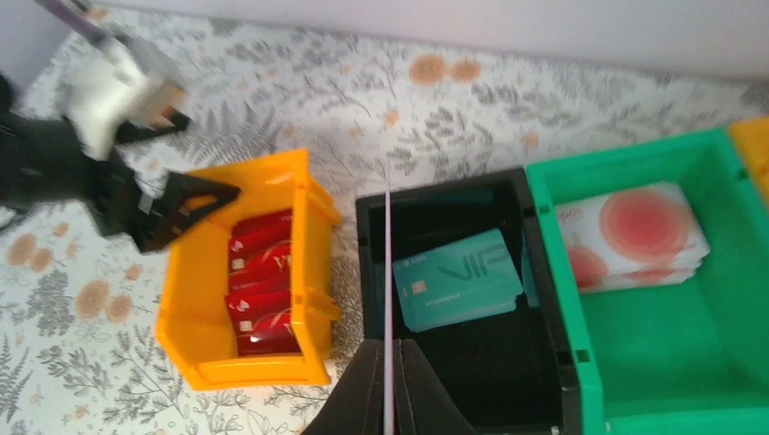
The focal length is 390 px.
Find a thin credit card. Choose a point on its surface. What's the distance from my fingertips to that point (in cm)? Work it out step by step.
Where the fingertips would meet: at (394, 359), depth ≈ 9.5 cm
Thin credit card: at (457, 281), depth ≈ 30.4 cm
Forward = object depth - fingertip depth = 30.4 - 9.5 = 20.9 cm
Right of the fingertips ≈ 5.4 cm
Down from the fingertips ≈ 1.3 cm
Straight-line distance = √(forward² + right² + down²) = √(20.9² + 5.4² + 1.3²) = 21.6 cm
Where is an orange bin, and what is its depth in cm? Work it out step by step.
Position in the image: (276, 183)
Opposite edges: (246, 161), (249, 385)
Span in pixels = √((249 - 246)² + (385 - 161)²) = 224 px
Physical span ≈ 18.1 cm
Distance = focal length × physical span / span in pixels = 390 × 18.1 / 224 = 31.5 cm
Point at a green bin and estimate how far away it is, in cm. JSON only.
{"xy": [671, 340], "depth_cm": 26.9}
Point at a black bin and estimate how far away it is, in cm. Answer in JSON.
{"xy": [498, 355], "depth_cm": 29.2}
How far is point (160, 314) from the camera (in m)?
0.29
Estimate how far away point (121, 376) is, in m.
0.37
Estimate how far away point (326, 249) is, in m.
0.34
